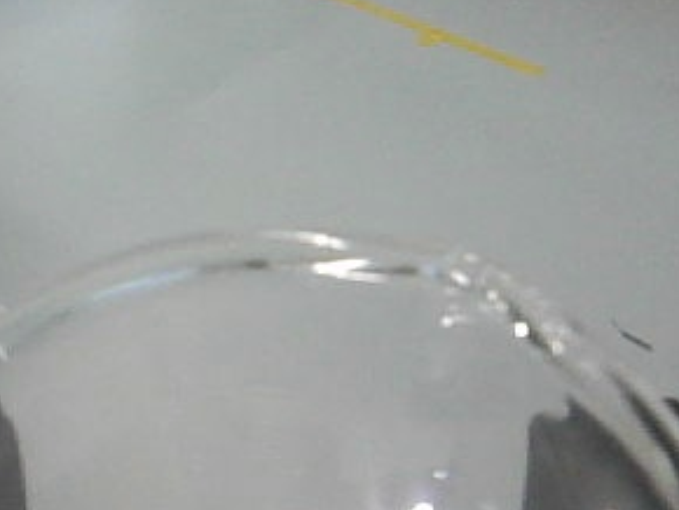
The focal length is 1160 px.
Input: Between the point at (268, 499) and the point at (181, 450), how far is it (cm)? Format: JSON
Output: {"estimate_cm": 1}
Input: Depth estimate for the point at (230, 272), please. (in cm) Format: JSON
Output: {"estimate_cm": 11}
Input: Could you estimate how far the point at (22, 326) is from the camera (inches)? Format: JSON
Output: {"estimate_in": 4}
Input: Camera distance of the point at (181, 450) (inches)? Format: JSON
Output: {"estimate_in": 4}
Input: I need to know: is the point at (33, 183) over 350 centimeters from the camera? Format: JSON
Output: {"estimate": false}
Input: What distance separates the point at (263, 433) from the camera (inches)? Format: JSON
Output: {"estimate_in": 4}
